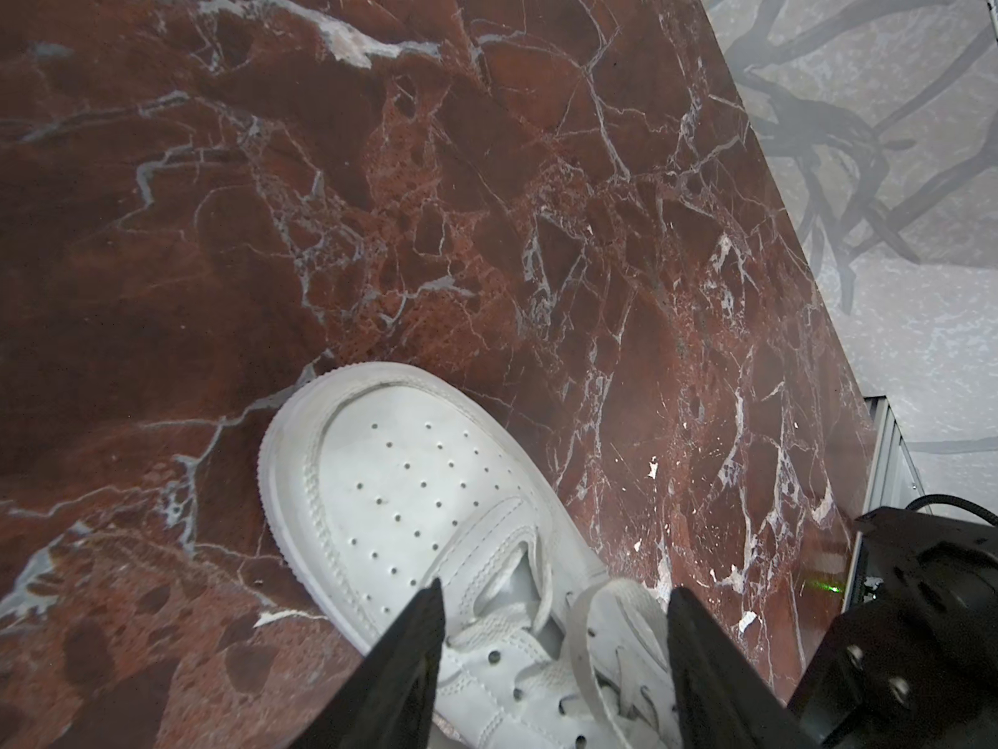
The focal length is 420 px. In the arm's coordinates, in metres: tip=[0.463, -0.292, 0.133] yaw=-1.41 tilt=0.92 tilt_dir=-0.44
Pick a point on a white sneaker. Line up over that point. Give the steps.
White sneaker: pixel (405, 495)
Going straight down, the gripper lands at: (455, 579)
Offset right in the picture ~ -0.014 m
Offset up in the picture ~ 0.025 m
Picture right, in the arm's axes = (cos(yaw), sin(yaw)) = (cos(-1.41), sin(-1.41)) = (0.160, -0.987)
Picture up, in the arm's axes = (-sin(yaw), cos(yaw)) = (0.987, 0.160)
Move = offset right * picture right + offset up * picture up = -0.014 * (0.160, -0.987) + 0.025 * (0.987, 0.160) = (0.022, 0.018) m
Target = tip + move = (0.463, -0.292) + (0.022, 0.018) = (0.485, -0.274) m
Length of the move = sqrt(0.022**2 + 0.018**2) = 0.028 m
Lined up before the move (within 0.02 m)? 0.028 >= 0.02, so no
